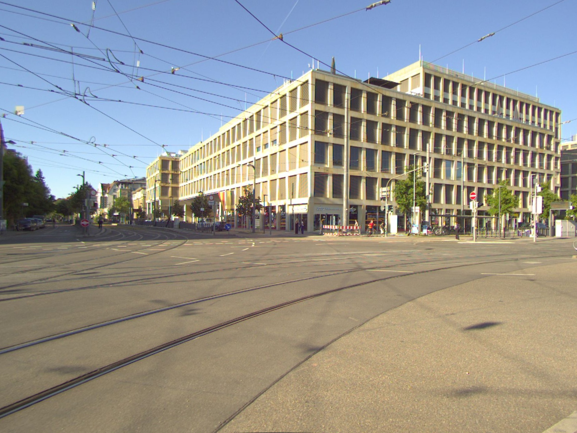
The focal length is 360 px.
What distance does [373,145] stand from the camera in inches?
1941

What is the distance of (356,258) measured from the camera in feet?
44.0

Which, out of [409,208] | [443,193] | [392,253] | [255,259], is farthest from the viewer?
[443,193]

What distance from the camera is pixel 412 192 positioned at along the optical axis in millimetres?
39371

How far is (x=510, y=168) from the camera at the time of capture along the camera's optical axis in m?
65.7

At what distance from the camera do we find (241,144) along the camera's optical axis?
6282 cm

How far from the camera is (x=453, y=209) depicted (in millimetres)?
57636

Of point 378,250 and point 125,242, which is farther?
point 125,242

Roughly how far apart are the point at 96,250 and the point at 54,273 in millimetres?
6149

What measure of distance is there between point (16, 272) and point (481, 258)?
15360 millimetres

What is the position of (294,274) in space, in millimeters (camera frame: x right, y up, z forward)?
(142, -1446, 9285)

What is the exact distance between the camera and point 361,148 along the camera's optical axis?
158 feet

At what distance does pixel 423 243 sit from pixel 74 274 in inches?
748

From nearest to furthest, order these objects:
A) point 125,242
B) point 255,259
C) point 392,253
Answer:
point 255,259 → point 392,253 → point 125,242

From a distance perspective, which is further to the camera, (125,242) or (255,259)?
(125,242)

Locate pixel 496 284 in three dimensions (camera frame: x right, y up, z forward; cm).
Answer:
(485, -151, 842)

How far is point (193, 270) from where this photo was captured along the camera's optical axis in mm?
9483

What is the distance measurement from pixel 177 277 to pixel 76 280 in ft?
7.18

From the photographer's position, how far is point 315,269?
1020cm

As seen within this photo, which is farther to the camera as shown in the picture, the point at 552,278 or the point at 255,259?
the point at 255,259

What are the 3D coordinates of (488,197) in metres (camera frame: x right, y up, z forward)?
(30.06, 2.66, 54.37)

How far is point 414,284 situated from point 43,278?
835 centimetres

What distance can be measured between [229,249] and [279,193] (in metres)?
35.2
